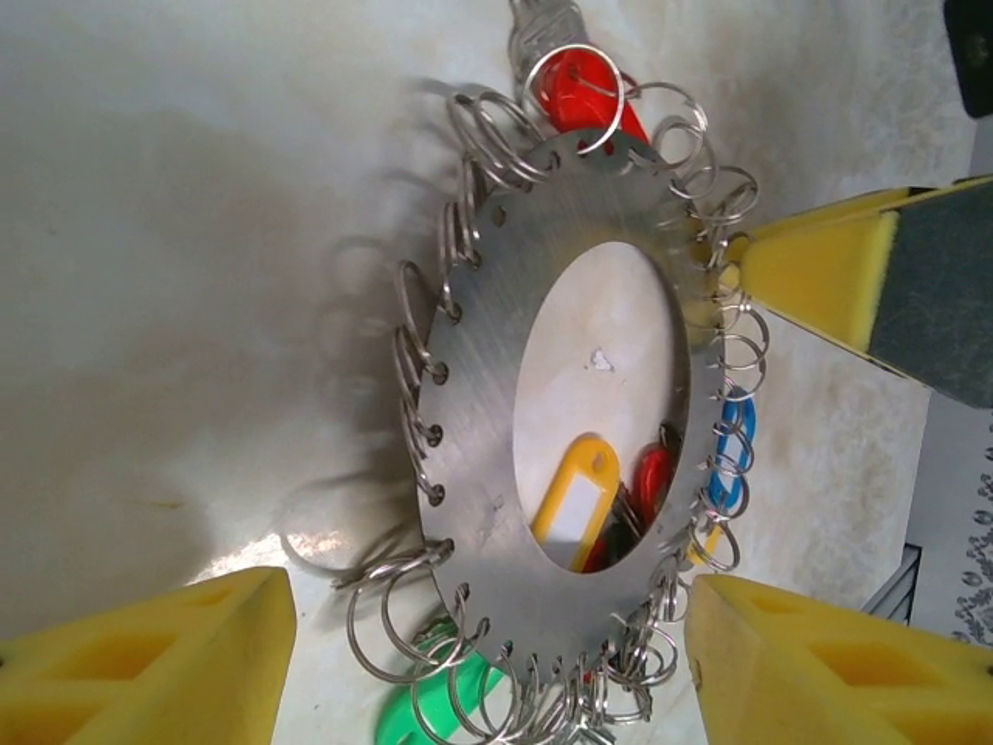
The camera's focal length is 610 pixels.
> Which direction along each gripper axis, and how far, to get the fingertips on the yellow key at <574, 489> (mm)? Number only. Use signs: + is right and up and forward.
[+23, -28, +66]
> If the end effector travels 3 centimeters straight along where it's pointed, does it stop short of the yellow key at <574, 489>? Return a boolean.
true
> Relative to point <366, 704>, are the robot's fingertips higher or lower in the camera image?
higher
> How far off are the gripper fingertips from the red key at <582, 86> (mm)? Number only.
114
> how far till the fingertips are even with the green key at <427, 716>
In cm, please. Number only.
2.1
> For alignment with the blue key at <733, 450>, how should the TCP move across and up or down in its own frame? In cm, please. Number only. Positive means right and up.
[+9.4, -5.7]
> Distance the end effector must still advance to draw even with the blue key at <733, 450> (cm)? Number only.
13.0
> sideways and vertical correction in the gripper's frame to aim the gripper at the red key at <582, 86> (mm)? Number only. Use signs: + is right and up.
[+21, +71]
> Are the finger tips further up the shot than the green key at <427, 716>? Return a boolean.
true
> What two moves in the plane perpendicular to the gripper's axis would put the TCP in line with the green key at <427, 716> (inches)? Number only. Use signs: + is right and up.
[-0.6, -2.3]
